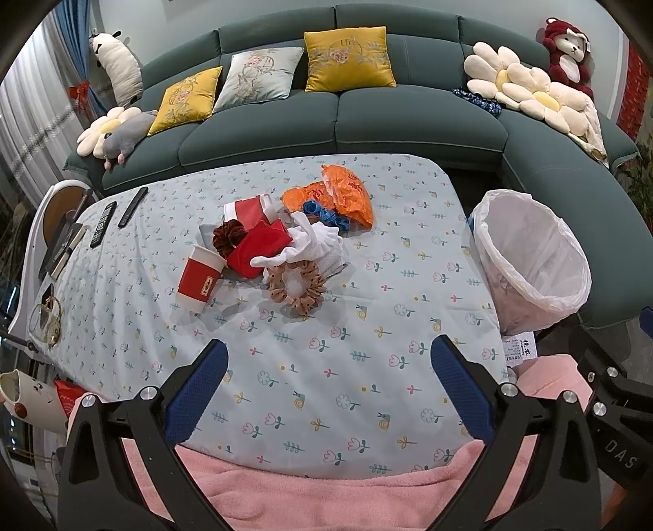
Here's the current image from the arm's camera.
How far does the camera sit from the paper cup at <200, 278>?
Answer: 311 mm.
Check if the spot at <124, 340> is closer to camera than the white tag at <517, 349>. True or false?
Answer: True.
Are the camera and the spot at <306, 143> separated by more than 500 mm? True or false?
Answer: True.
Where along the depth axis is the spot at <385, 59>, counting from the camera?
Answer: 892 mm.
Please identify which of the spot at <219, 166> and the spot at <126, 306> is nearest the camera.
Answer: The spot at <126, 306>.
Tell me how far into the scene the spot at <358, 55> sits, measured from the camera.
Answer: 875 mm.
